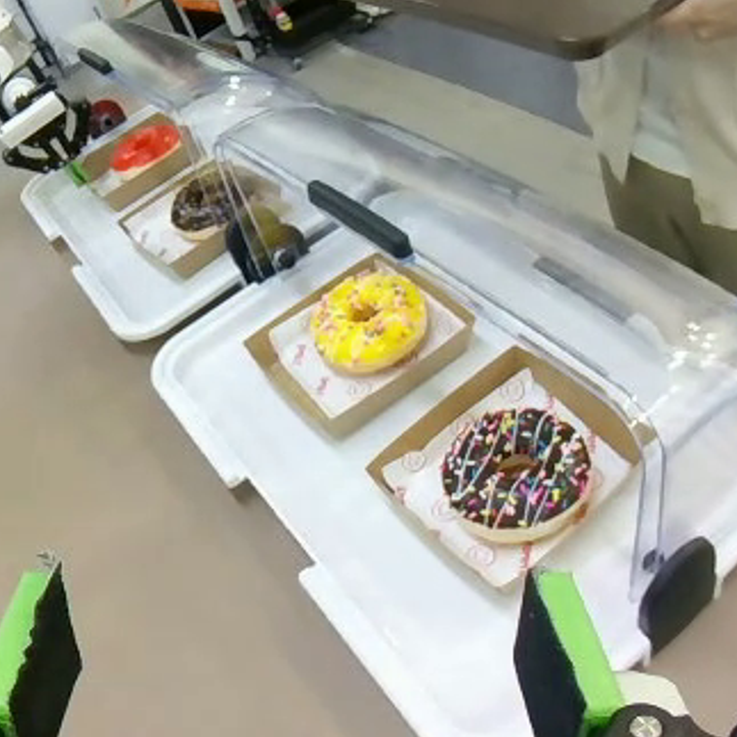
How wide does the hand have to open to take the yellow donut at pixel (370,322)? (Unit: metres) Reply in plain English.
Side to side, the width of the yellow donut at pixel (370,322) is about 0.089 m.

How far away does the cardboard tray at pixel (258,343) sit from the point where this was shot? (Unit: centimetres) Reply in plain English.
In this image, the depth of the cardboard tray at pixel (258,343) is roughly 67.1 cm.

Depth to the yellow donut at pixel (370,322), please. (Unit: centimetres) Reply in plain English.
The yellow donut at pixel (370,322) lies at roughly 63.3 cm from the camera.

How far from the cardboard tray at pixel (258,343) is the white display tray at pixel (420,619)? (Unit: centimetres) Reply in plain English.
The distance from the white display tray at pixel (420,619) to the cardboard tray at pixel (258,343) is 27.6 cm.

